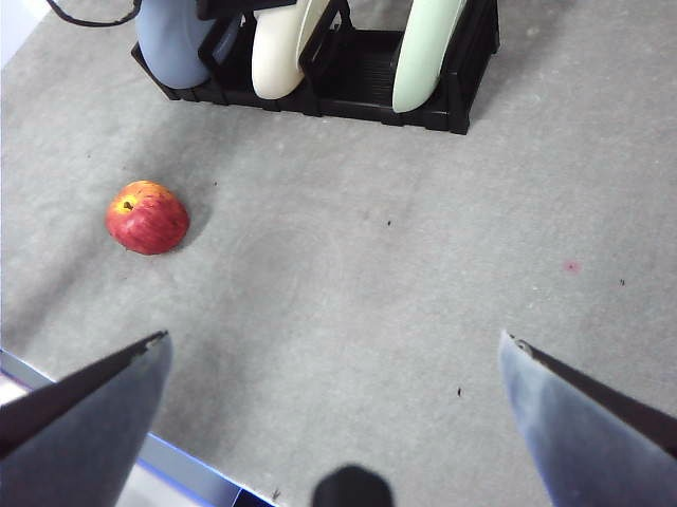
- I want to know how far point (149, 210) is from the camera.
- about 46.7 centimetres
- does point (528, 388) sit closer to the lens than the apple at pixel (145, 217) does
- yep
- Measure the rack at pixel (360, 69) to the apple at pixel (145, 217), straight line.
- about 28.3 centimetres
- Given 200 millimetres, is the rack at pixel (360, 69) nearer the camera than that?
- nope
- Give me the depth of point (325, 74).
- about 53.0 centimetres
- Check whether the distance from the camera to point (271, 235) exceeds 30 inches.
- nope
